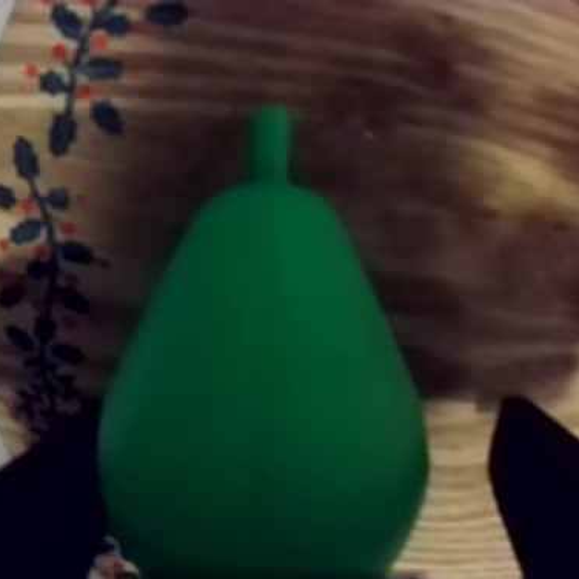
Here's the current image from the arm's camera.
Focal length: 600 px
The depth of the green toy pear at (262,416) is 8.2 centimeters.
